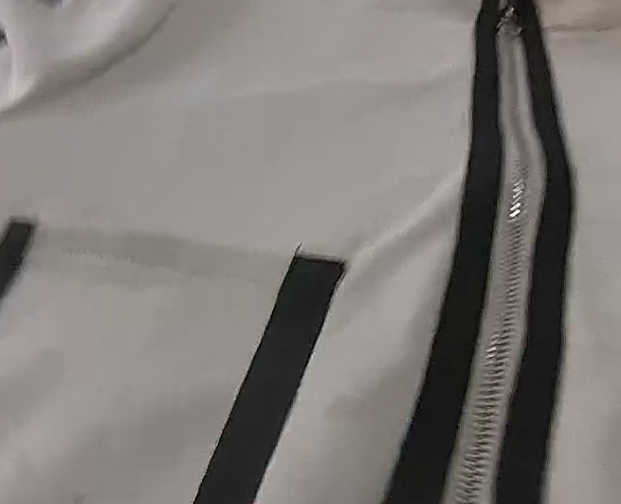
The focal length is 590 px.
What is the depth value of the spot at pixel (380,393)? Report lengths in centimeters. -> 15.1 centimeters.
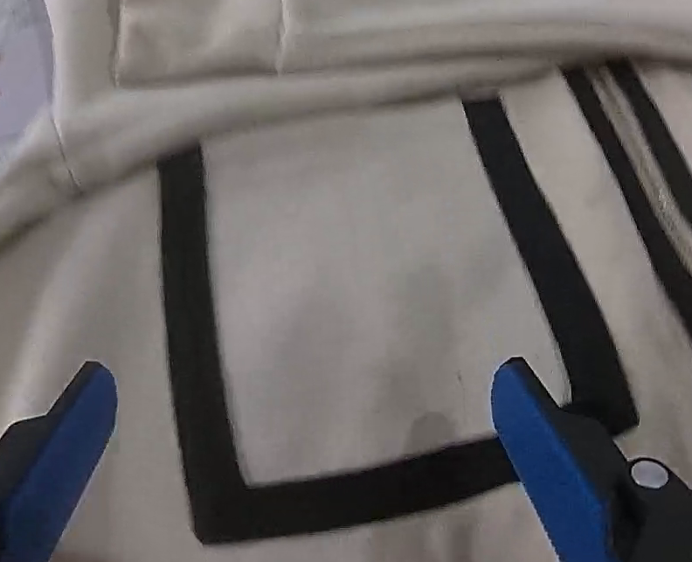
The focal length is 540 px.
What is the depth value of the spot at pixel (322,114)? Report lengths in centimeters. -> 17.2 centimeters.
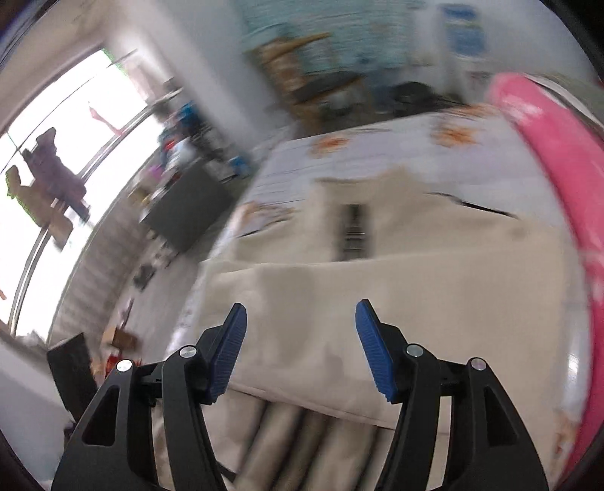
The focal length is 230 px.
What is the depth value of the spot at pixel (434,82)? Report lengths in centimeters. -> 112.1 centimeters.
